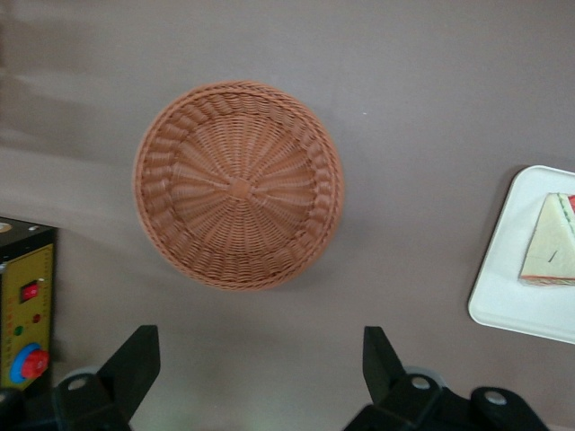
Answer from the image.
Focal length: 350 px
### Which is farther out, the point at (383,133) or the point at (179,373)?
point at (179,373)

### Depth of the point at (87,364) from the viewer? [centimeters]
60.8

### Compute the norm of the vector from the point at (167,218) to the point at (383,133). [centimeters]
34.6

